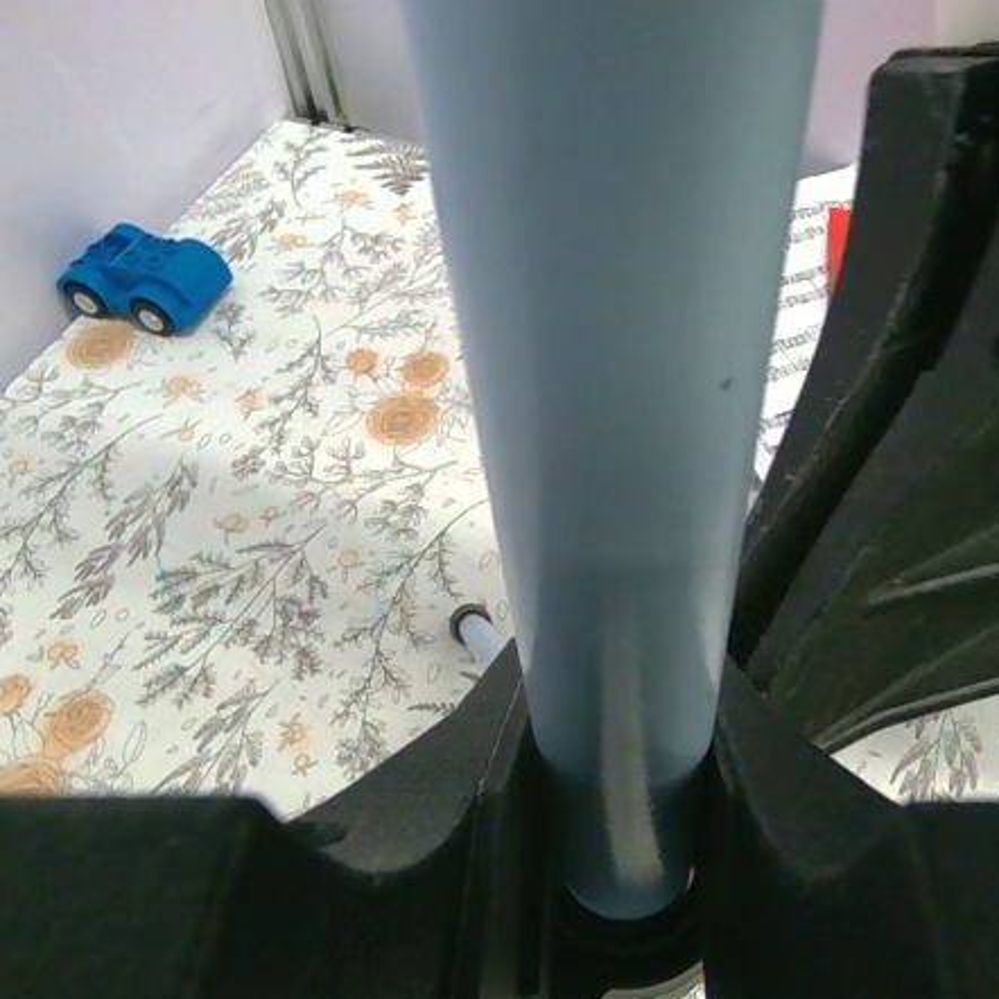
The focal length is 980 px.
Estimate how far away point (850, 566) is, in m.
0.152
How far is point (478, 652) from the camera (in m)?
0.460
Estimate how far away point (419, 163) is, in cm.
69.8
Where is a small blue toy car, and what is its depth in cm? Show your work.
Position in the image: (143, 279)
Edges: (77, 260), (219, 299)
Span in the image = sqrt((219 - 77)^2 + (299 - 260)^2) = 147 px
True span ≈ 9.0 cm
Distance from the camera = focal length * true span / span in the image = 980 * 9.0 / 147 = 60.0 cm
